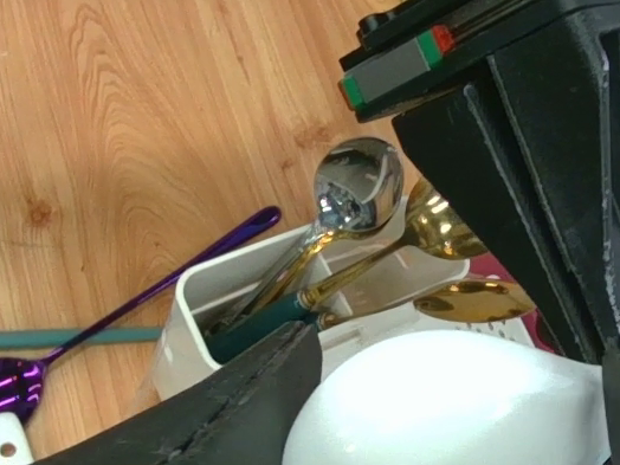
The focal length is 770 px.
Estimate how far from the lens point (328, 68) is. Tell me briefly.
About 533 millimetres.
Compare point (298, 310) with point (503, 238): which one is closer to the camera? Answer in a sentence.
Pretty sure it's point (503, 238).
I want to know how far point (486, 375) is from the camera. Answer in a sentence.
It's about 124 millimetres away.
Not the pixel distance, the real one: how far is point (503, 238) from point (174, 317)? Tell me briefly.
Approximately 176 millimetres.
